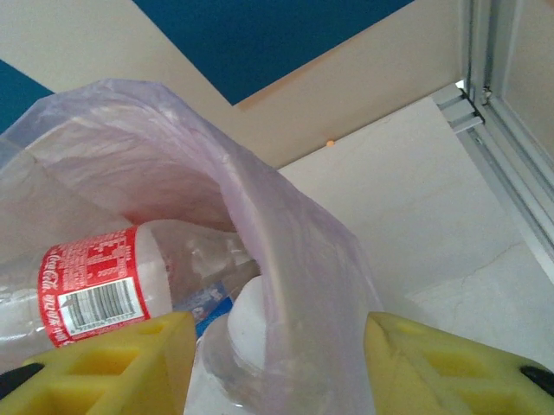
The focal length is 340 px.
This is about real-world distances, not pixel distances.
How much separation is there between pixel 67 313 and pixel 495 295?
1.142 feet

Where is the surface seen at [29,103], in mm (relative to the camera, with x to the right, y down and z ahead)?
(-237, -101, 326)

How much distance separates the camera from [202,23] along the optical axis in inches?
11.64

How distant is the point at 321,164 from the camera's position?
461 millimetres

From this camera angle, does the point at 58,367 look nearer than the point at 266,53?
Yes

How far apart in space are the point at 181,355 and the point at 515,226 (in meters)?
0.364

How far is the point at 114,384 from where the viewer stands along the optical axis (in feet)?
0.192

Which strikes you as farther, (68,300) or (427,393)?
(68,300)

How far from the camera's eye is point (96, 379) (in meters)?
0.060

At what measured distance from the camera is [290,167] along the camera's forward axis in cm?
48.2

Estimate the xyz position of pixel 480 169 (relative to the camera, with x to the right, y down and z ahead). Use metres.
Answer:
(0.232, -0.044, 0.381)

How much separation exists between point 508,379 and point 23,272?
0.191 metres

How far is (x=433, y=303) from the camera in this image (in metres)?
0.341

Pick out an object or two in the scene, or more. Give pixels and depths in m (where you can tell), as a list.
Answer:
- bag (286, 251)
- bottle (91, 286): 0.156 m

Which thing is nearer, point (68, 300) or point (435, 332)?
point (435, 332)

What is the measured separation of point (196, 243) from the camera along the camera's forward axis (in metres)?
0.192

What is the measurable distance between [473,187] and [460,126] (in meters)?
0.089

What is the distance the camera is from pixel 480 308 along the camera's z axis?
0.322m
